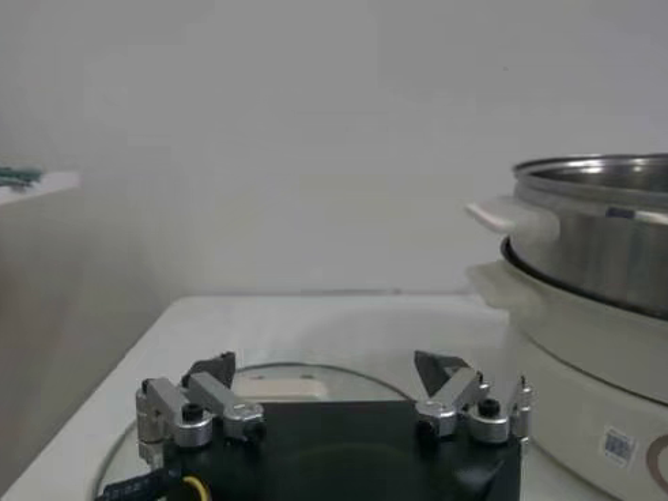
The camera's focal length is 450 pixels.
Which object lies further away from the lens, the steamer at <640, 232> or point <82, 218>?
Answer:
point <82, 218>
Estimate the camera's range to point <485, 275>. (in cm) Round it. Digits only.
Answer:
39
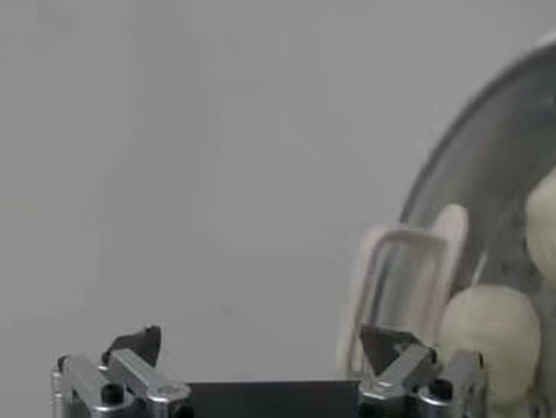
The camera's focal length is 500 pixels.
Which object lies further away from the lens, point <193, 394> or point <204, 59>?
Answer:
point <204, 59>
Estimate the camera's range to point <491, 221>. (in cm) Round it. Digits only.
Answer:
38
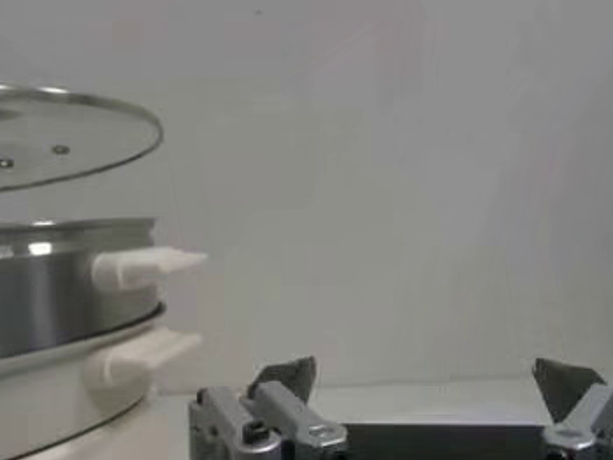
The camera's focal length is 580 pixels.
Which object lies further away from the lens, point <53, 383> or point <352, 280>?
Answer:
point <352, 280>
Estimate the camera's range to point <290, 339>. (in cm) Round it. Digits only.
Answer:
72
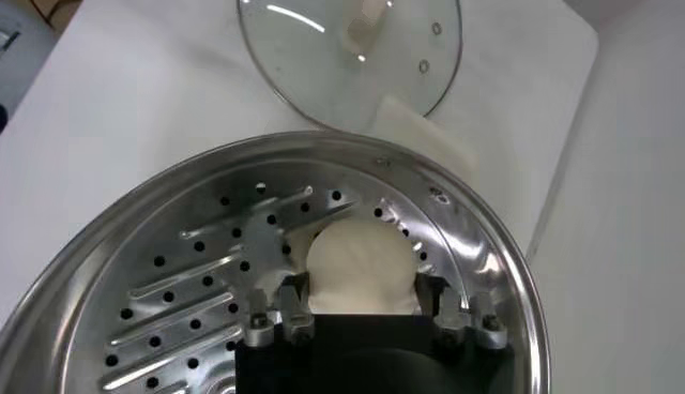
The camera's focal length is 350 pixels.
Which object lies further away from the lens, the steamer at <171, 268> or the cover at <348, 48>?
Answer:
cover
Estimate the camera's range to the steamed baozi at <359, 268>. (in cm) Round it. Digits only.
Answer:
23
